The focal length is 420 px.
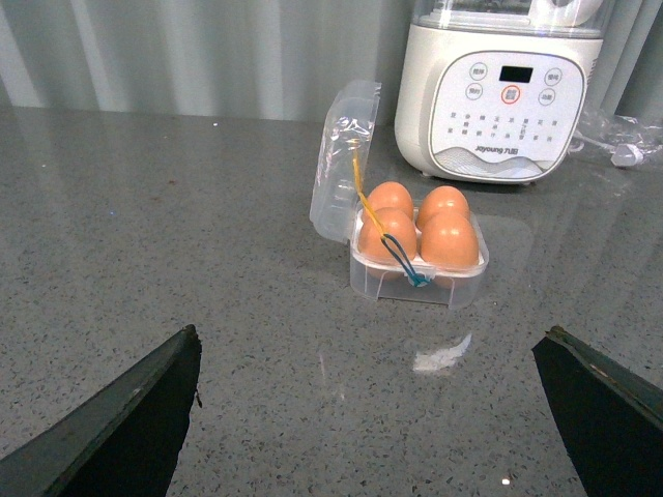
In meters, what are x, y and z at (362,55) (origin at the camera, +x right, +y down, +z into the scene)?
(0.050, -0.322, 0.663)

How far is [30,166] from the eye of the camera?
1.638 ft

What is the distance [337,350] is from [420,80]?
332mm

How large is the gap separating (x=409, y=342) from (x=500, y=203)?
264 millimetres

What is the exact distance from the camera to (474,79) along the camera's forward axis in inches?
16.22

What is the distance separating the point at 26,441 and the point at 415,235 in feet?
0.832

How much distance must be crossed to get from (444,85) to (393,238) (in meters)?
0.230

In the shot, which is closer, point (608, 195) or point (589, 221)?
point (589, 221)

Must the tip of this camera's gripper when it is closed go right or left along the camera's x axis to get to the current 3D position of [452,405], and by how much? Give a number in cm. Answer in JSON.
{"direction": "right", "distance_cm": 5.9}

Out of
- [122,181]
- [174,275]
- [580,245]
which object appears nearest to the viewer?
[174,275]

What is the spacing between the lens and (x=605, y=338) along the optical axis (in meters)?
0.281

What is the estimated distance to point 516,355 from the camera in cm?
26.4

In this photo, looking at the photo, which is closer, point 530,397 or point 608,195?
point 530,397

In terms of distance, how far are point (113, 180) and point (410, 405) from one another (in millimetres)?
415

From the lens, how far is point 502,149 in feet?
1.454

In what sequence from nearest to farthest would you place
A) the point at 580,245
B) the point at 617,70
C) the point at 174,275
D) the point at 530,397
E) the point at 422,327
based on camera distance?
1. the point at 530,397
2. the point at 422,327
3. the point at 174,275
4. the point at 580,245
5. the point at 617,70

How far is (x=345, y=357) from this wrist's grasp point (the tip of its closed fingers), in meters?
0.160

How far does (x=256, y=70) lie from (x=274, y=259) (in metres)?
0.465

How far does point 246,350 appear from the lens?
257 mm

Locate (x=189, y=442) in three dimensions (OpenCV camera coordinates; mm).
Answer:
(-70, 93, 204)

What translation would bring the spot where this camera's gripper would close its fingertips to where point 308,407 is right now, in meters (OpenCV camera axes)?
(-0.021, 0.061, 0.122)

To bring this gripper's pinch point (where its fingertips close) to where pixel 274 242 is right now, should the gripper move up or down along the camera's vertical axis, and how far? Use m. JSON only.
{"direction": "up", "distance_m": 0.032}

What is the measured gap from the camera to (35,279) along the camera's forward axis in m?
0.309

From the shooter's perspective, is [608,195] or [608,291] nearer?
[608,291]

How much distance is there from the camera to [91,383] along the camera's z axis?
23.1 centimetres

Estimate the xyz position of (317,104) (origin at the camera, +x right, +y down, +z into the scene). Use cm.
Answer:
(-2.3, -25.8, 70.6)

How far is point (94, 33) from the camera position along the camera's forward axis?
2.162 feet
